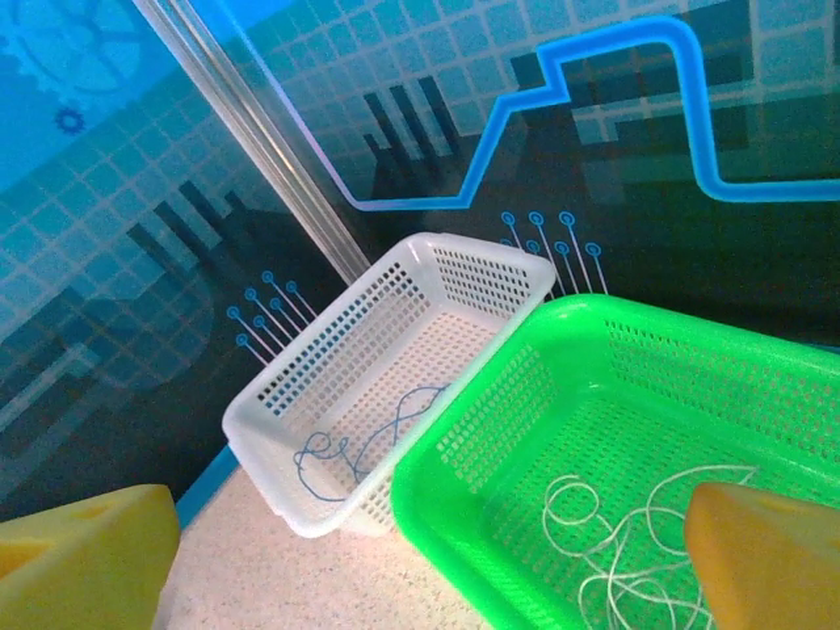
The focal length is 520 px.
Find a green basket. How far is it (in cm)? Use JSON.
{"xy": [613, 393], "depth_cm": 48.9}
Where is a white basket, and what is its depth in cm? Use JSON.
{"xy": [436, 307], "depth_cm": 71.2}
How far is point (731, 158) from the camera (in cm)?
37.9
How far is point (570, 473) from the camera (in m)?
0.455
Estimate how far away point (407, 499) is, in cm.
40.8
